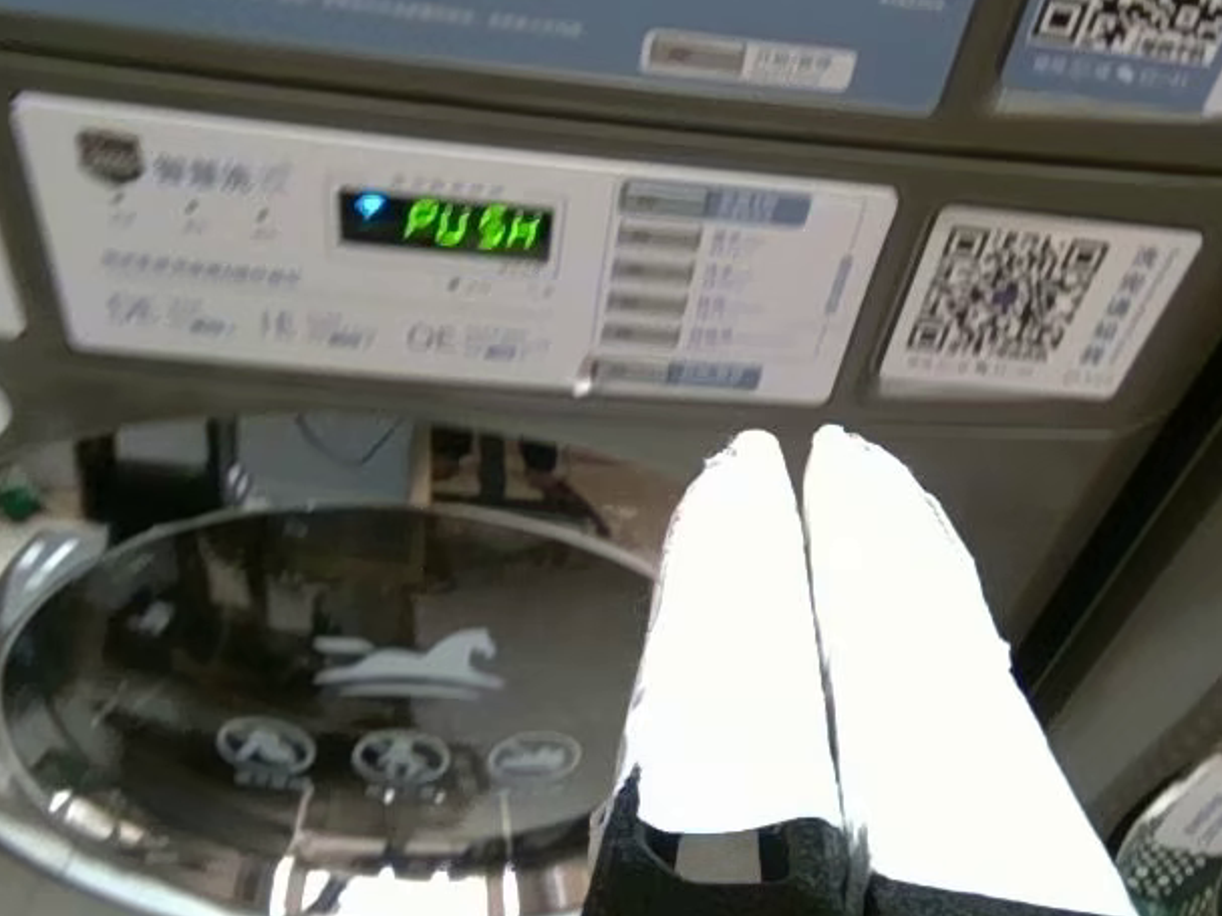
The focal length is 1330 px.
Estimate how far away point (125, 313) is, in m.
0.460
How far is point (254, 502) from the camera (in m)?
0.563
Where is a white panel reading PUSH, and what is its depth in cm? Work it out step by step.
Pixel: (449, 224)
Endpoints: (43, 220), (857, 309)
Size in the image = √((857 − 43)² + (309 − 220)²) = 819 px
True size ≈ 27.6 cm
Depth = focal length × true size ÷ size in the image = 1330 × 27.6 ÷ 819 = 44.8 cm
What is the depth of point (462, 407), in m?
0.506
